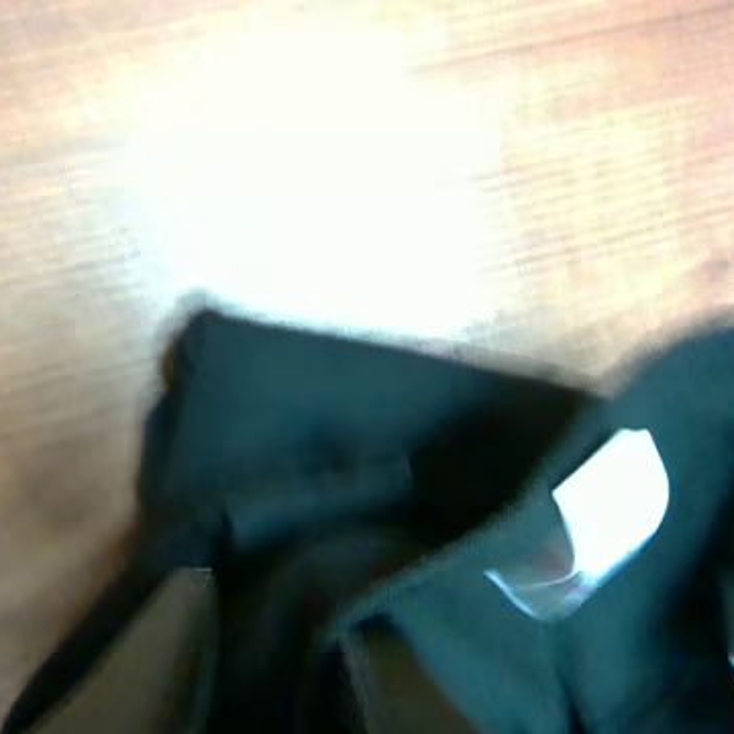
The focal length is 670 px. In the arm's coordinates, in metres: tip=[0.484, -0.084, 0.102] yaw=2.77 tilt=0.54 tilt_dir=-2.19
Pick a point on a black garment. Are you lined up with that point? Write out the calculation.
Black garment: pixel (374, 441)
Spot straight below the gripper: (219, 503)
Offset right in the image ≈ 0.044 m
Offset up in the image ≈ 0.019 m
Image right, in the arm's axes = (cos(yaw), sin(yaw)) = (cos(2.77), sin(2.77)) = (-0.932, 0.363)
Image up, in the arm's axes = (-sin(yaw), cos(yaw)) = (-0.363, -0.932)
Move = offset right × image right + offset up × image up = 0.044 × (-0.932, 0.363) + 0.019 × (-0.363, -0.932) = (-0.048, -0.002) m
Target = tip + move = (0.484, -0.084) + (-0.048, -0.002) = (0.436, -0.086) m
Length of the move = √((-0.048)² + (-0.002)²) = 0.048 m
Lined up (within 0.02 m)? 0.048 ≥ 0.02, so no
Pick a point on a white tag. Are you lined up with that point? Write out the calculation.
White tag: pixel (614, 496)
Spot straight below the gripper: (219, 503)
Offset right in the image ≈ 0.098 m
Offset up in the image ≈ 0.006 m
Image right, in the arm's axes = (cos(yaw), sin(yaw)) = (cos(2.77), sin(2.77)) = (-0.932, 0.363)
Image up, in the arm's axes = (-sin(yaw), cos(yaw)) = (-0.363, -0.932)
Move = offset right × image right + offset up × image up = 0.098 × (-0.932, 0.363) + 0.006 × (-0.363, -0.932) = (-0.094, 0.030) m
Target = tip + move = (0.484, -0.084) + (-0.094, 0.030) = (0.390, -0.054) m
Length of the move = √((-0.094)² + 0.030²) = 0.099 m
Lined up (within 0.02 m)? 0.099 ≥ 0.02, so no
